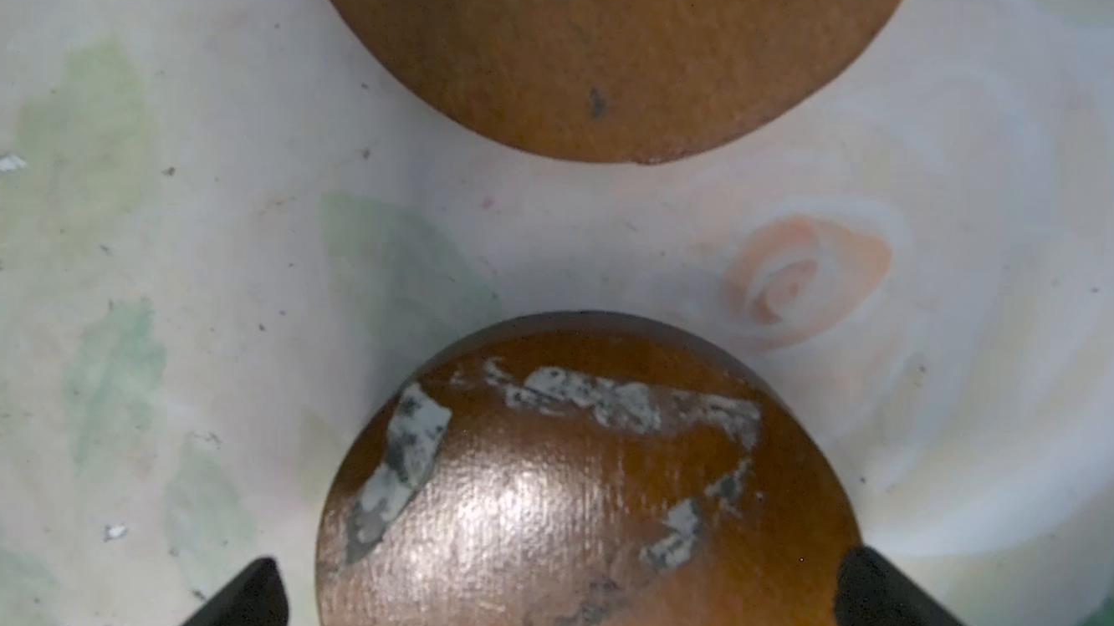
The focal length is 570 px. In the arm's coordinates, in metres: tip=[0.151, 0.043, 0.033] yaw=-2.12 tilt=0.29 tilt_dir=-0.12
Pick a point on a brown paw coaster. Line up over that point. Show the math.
Brown paw coaster: at (589, 533)
Spot straight below the gripper: (559, 517)
Offset right in the picture ~ 0.006 m
Offset up in the picture ~ -0.004 m
Picture right, in the arm's axes = (cos(yaw), sin(yaw)) = (cos(-2.12), sin(-2.12)) = (-0.522, -0.853)
Picture up, in the arm's axes = (-sin(yaw), cos(yaw)) = (0.853, -0.522)
Move = offset right * picture right + offset up * picture up = 0.006 * (-0.522, -0.853) + (-0.004) * (0.853, -0.522) = (-0.007, -0.003) m
New position = tip + move = (0.151, 0.043) + (-0.007, -0.003) = (0.144, 0.040) m
Distance to move = sqrt((-0.007)**2 + (-0.003)**2) = 0.008 m
Lined up to begin with (within 0.02 m)? 0.008 < 0.02, so yes
